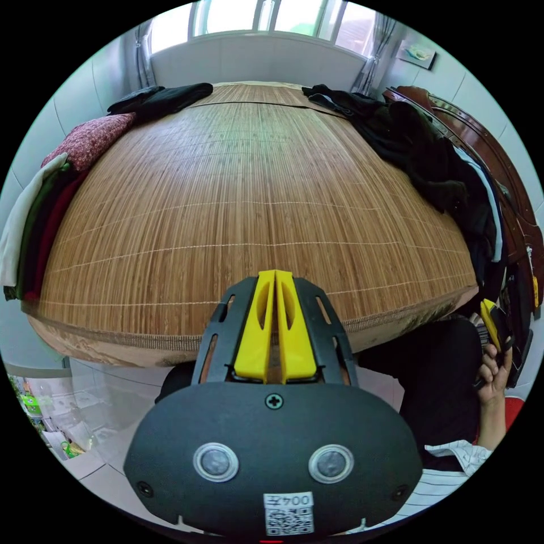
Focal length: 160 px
What's the camera's distance to pixel [414, 322]? -> 239 mm
Would you say pixel [258, 157] or pixel [137, 295] is farther from the camera? -> pixel [258, 157]
I'd like the distance from the camera to pixel [192, 237]. -> 203 mm
How do pixel [289, 203] and pixel [339, 144] compare, which is closer to the camera? -> pixel [289, 203]
How far away does pixel [366, 151] sit from the point where this was shot? -> 370 mm
Not the pixel distance, the real one: how far is pixel [289, 203] from pixel [339, 144]? -> 333 mm
